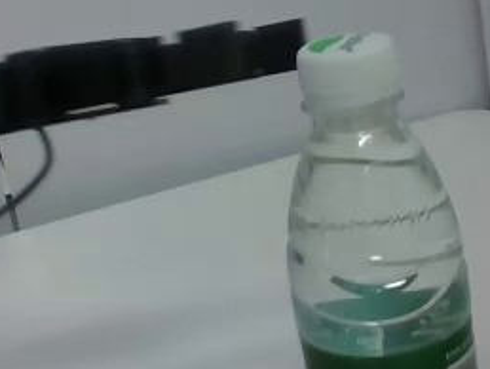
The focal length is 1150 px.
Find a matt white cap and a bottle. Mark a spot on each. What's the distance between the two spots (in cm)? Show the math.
Matt white cap: pixel (346, 71), depth ≈ 35.1 cm
Bottle: pixel (376, 242), depth ≈ 36.5 cm
Difference in the image plane ≈ 5.5 cm
Depth difference = 36.5 - 35.1 = 1.4 cm
Distance = sqrt(difference in the image plane^2 + depth difference^2) = sqrt(5.5^2 + 1.4^2) = 5.7 cm
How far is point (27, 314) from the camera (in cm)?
65.5
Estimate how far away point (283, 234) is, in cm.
70.3
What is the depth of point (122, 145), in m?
0.824
